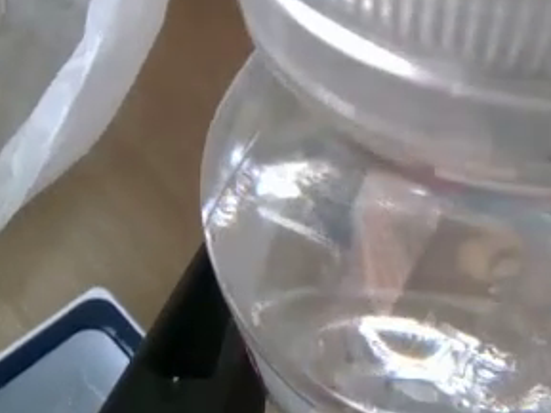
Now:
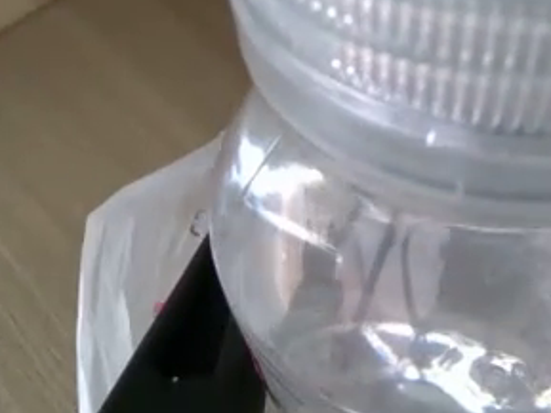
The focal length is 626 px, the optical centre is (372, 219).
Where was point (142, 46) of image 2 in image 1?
out of view
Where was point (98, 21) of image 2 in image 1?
out of view
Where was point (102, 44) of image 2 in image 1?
out of view
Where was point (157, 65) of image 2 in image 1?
out of view
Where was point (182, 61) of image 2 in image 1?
out of view
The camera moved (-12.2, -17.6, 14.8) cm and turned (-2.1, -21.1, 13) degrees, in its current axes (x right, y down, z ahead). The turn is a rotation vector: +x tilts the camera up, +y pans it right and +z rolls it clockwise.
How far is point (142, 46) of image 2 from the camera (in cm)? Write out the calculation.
Same point in image 1: out of view, so can't triangulate
Estimated depth ≈ 45.2 cm
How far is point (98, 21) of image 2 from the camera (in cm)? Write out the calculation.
Same point in image 1: out of view, so can't triangulate
Estimated depth ≈ 46.1 cm
